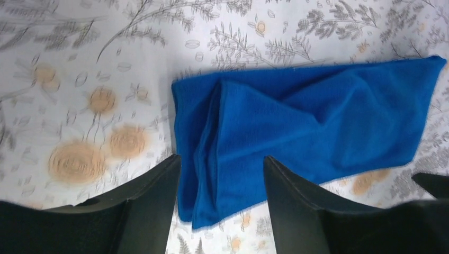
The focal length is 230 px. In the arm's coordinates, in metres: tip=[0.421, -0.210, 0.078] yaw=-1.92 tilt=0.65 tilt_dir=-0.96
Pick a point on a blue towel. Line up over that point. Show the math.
Blue towel: at (329, 117)
Spot straight below the gripper: (198, 132)
Error right in the image ≈ 0.137 m
Error up in the image ≈ 0.000 m
Image right, in the arm's axes = (cos(yaw), sin(yaw)) = (cos(-1.92), sin(-1.92)) = (-0.342, -0.940)
Image up, in the arm's axes = (-sin(yaw), cos(yaw)) = (0.940, -0.342)
Move = error right × image right + error up × image up = 0.137 × (-0.342, -0.940) + 0.000 × (0.940, -0.342) = (-0.047, -0.129) m
New position = tip + move = (0.421, -0.210) + (-0.047, -0.129) = (0.374, -0.339) m
Distance to move = √((-0.047)² + (-0.129)²) = 0.137 m
Lined up before the move (within 0.02 m)? 0.137 ≥ 0.02, so no
